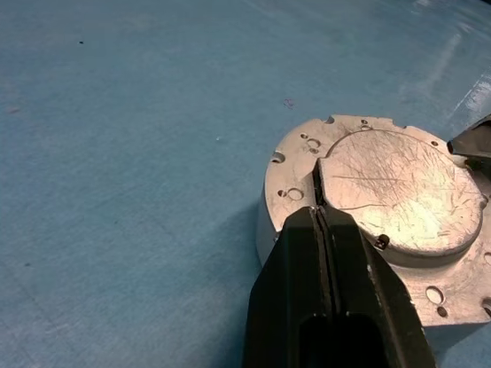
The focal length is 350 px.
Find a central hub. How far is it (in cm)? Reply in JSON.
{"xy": [400, 184], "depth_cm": 11.7}
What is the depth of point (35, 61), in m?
0.18
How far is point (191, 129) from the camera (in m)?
0.17
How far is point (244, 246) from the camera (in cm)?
13.3
